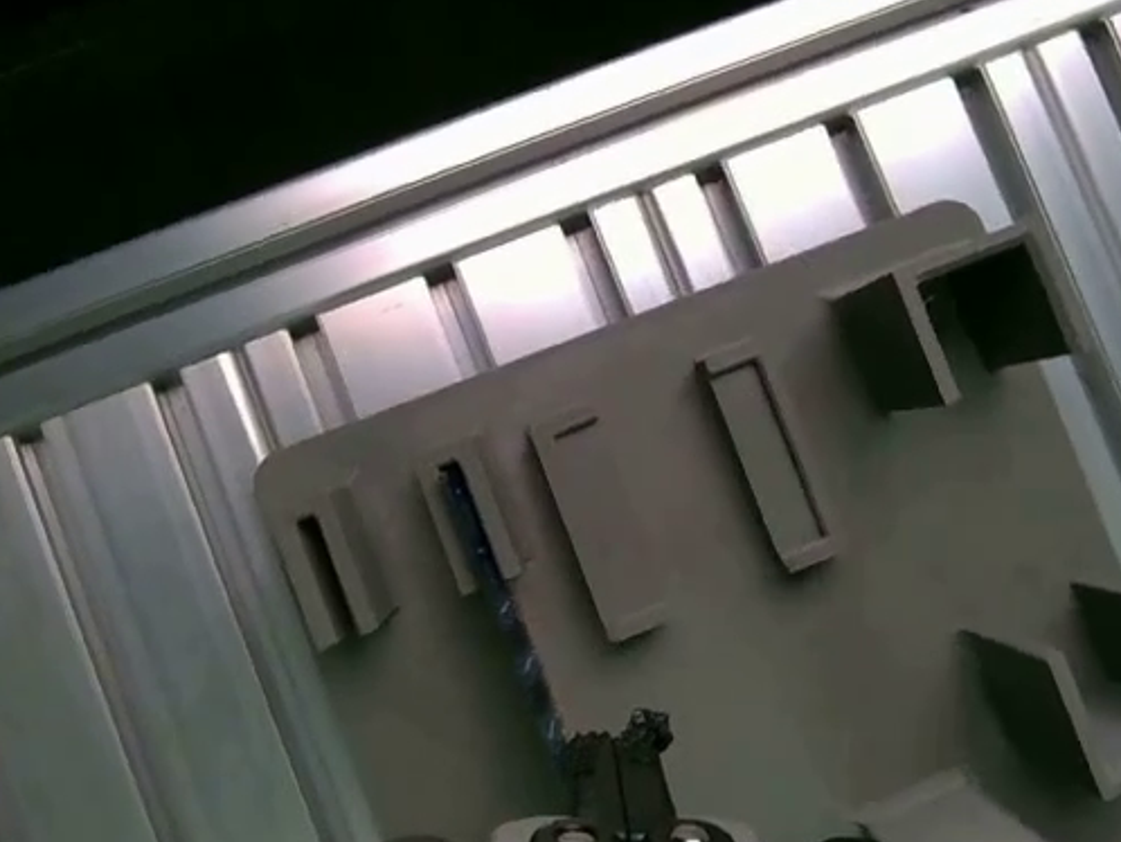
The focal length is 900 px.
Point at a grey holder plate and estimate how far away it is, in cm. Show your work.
Location: (739, 550)
Edge pixels: (361, 768), (1108, 546)
Size in pixels = sqrt((1108 - 361)^2 + (768 - 546)^2) = 779 px
Physical size ≈ 20.5 cm
Distance = focal length * physical size / size in pixels = 900 * 20.5 / 779 = 23.7 cm
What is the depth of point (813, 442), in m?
0.23
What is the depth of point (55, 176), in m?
0.94
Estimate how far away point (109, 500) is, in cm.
23.5
